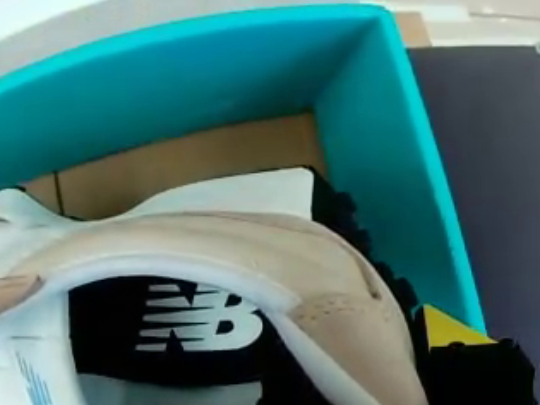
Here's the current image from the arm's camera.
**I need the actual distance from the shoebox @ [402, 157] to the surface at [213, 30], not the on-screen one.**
~98 millimetres

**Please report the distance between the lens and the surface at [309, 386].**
74 millimetres from the camera.

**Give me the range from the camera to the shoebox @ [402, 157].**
151 millimetres or so.

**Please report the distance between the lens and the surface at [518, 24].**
Roughly 1212 millimetres.

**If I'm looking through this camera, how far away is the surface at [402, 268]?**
182 millimetres.

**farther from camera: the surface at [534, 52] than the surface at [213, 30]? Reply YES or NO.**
YES

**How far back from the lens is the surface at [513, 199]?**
The camera is 292 millimetres from the surface at [513, 199].

